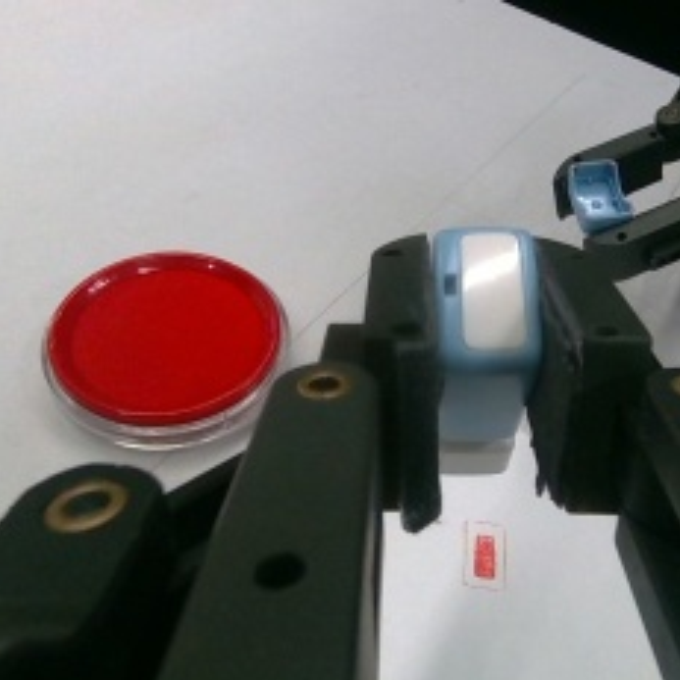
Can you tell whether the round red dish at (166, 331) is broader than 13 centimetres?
No.
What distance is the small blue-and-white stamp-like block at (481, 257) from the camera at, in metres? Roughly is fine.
0.10 metres.
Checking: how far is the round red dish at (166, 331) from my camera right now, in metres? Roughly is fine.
0.22 metres.
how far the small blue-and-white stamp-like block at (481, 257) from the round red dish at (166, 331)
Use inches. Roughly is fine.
6 inches.
